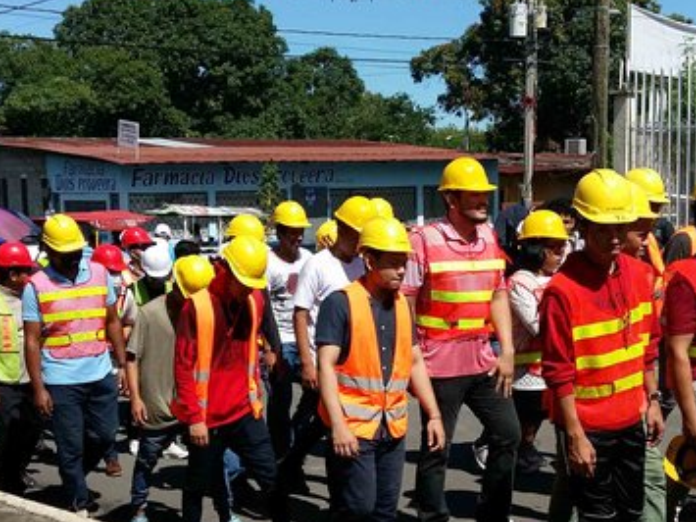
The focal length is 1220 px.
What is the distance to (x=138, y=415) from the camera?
7.00 meters

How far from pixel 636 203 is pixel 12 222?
9229mm

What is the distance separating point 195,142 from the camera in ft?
140

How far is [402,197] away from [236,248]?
107 feet

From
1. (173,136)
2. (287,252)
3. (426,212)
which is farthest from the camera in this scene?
(173,136)

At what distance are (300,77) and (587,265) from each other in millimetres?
55763

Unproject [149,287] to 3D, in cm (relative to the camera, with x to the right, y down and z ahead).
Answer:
(-144, 19, 891)

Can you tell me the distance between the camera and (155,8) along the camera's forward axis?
203 feet

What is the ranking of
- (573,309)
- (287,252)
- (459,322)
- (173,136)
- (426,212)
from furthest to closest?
(173,136)
(426,212)
(287,252)
(459,322)
(573,309)

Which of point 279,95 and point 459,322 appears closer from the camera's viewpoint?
point 459,322

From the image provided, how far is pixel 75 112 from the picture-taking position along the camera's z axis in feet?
161

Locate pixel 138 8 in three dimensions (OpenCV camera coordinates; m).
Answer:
(-10.58, -12.71, 62.55)

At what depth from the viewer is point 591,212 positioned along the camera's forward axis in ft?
15.0

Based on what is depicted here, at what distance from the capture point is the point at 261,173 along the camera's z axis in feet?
115

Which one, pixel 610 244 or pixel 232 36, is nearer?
pixel 610 244

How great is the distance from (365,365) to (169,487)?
11.0 ft

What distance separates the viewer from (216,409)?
6085 mm

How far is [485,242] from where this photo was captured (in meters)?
6.40

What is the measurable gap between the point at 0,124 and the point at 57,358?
43.2 metres

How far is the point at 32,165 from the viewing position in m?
35.0

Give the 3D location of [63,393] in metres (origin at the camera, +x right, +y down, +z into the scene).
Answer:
(-1.64, 0.76, 7.06)

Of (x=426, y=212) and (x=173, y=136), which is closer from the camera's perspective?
(x=426, y=212)

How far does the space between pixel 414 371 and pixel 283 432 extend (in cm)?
243
